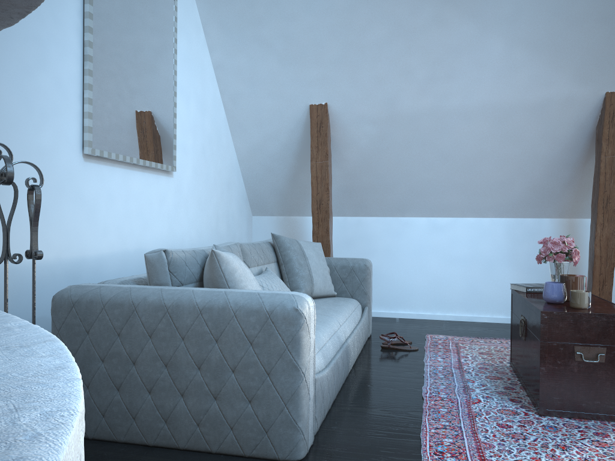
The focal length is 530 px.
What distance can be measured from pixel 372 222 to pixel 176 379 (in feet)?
10.8

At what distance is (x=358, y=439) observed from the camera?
7.16 ft

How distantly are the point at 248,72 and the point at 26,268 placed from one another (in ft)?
8.35

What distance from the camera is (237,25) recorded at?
4.06m

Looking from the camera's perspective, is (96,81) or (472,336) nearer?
(96,81)

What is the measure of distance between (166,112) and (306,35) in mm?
1259

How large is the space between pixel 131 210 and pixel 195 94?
4.12 feet

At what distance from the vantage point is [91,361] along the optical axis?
2.13 metres

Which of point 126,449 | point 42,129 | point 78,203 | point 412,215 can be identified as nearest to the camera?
point 126,449

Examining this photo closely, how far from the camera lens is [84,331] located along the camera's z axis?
2.13 meters

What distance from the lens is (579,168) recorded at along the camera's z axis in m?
4.35

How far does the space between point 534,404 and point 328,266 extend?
1893 millimetres

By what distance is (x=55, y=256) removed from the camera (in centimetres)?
253

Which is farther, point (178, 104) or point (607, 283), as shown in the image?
point (607, 283)

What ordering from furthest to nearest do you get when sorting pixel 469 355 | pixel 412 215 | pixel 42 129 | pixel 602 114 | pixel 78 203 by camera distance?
pixel 412 215, pixel 602 114, pixel 469 355, pixel 78 203, pixel 42 129

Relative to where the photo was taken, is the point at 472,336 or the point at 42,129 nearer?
the point at 42,129

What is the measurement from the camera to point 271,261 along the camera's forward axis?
3.69 meters

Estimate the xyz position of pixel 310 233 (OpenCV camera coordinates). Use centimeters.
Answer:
(3, 3, 521)

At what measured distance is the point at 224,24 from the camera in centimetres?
407

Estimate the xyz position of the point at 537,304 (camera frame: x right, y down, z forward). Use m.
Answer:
(1.16, 0.37, 2.68)

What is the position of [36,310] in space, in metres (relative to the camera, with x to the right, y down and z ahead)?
(-1.23, 0.36, 2.42)

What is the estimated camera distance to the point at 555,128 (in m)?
4.16

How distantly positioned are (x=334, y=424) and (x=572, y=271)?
10.7 ft
